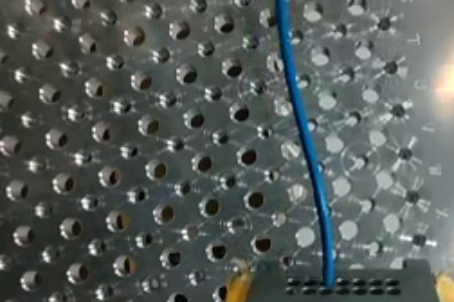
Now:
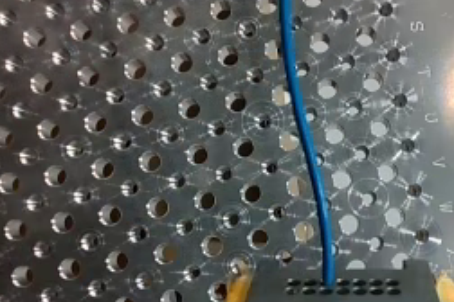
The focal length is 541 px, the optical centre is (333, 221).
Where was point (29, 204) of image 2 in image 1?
[38, 210]
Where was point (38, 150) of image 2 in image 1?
[47, 158]
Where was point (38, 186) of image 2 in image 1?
[47, 193]
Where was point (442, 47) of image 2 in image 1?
[437, 59]
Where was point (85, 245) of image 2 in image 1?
[93, 250]
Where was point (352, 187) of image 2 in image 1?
[351, 194]
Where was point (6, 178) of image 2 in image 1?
[15, 186]
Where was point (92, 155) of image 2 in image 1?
[100, 163]
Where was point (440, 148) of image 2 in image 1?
[436, 155]
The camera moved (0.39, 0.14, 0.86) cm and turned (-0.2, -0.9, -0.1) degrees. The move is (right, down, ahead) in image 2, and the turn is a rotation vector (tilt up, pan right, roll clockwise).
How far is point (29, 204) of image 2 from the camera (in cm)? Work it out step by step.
Same point in image 1: (38, 210)
Lens distortion: small
With the camera's turn undone = (38, 210) rotated by (0.2, 0.9, 0.1) degrees = (49, 208)
Disparity in x = 49 − 29 = 20 px
Pixels from centre = 49 − 333 = -284 px
Depth = (focal length × move right − pixels from centre × move ahead) ÷ disparity = (541 × 0.39 − (-284) × 0.86) ÷ 20 = (210.99 − (-244.24)) ÷ 20 = 455.23 ÷ 20 = 22.8 cm
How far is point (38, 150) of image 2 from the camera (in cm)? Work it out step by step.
Same point in image 1: (47, 158)
Lens distortion: small
With the camera's turn undone = (47, 158) rotated by (0.2, 0.9, 0.1) degrees = (58, 156)
Disparity in x = 58 − 38 = 20 px
Pixels from centre = 58 − 333 = -275 px
Depth = (focal length × move right − pixels from centre × move ahead) ÷ disparity = (541 × 0.39 − (-275) × 0.86) ÷ 20 = (210.99 − (-236.5)) ÷ 20 = 447.49 ÷ 20 = 22.4 cm
